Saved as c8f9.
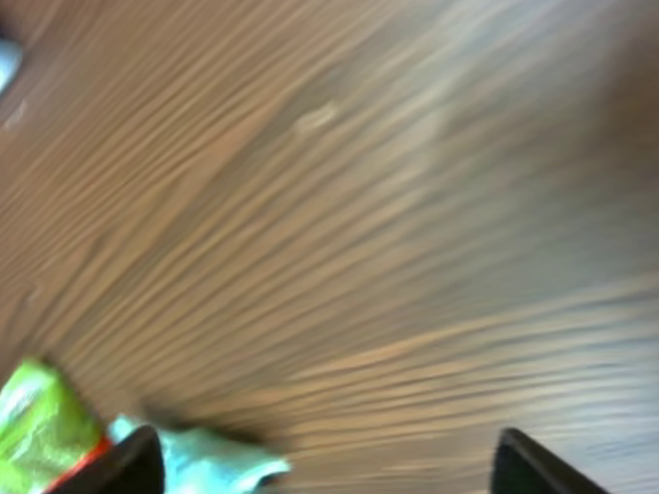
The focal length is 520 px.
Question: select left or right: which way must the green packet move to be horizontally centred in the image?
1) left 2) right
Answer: 2) right

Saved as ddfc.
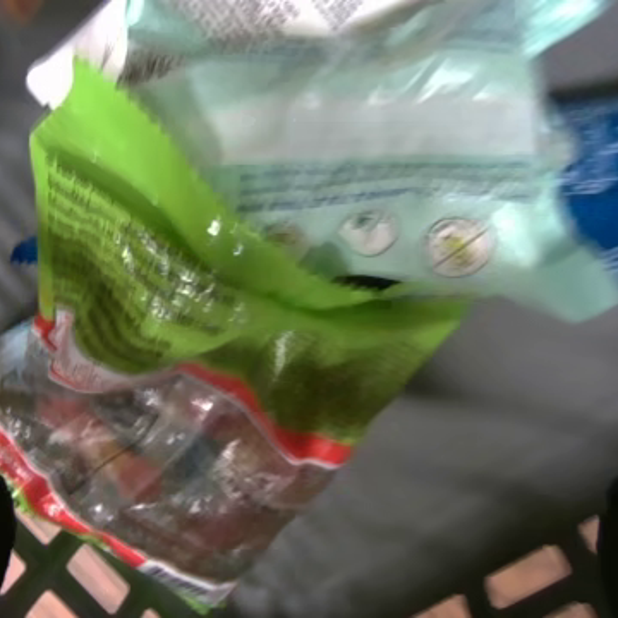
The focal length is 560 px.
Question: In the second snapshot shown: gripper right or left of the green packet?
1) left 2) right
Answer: 2) right

